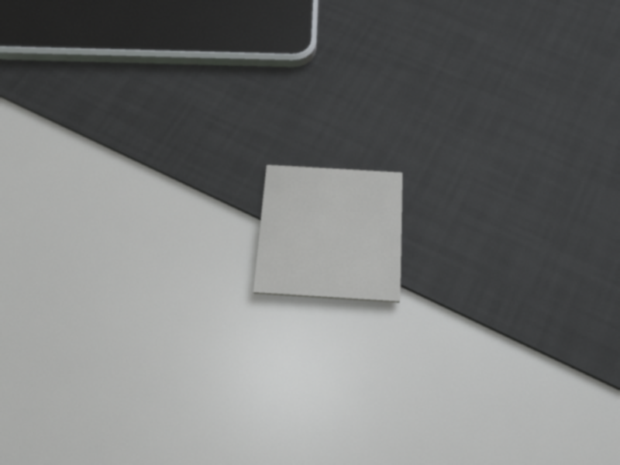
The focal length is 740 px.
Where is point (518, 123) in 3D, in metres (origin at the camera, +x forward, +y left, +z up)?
(0.319, -0.090, 0.047)

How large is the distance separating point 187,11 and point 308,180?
101 millimetres

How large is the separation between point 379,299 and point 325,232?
0.035 meters

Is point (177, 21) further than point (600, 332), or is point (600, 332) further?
point (177, 21)

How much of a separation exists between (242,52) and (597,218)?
16.7 cm

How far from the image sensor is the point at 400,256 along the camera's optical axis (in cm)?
29.1

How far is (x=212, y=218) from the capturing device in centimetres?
30.4

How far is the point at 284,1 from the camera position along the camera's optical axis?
0.338 m

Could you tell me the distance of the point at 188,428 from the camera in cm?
26.8

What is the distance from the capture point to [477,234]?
0.975 feet

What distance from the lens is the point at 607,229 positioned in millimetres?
298

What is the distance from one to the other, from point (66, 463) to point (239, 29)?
0.638 ft

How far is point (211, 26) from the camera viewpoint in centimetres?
33.2

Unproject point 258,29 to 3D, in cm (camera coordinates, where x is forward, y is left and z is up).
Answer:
(33.1, 2.3, 9.1)

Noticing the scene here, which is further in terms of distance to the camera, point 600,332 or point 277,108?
point 277,108

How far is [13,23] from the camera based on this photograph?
1.093ft

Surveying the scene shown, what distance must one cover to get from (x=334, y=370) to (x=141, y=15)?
18.3cm

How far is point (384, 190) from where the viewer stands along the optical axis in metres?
0.303

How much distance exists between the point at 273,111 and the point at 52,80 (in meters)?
0.101

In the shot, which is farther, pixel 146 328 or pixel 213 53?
pixel 213 53

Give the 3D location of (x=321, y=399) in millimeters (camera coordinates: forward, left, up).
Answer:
(272, -4, -62)
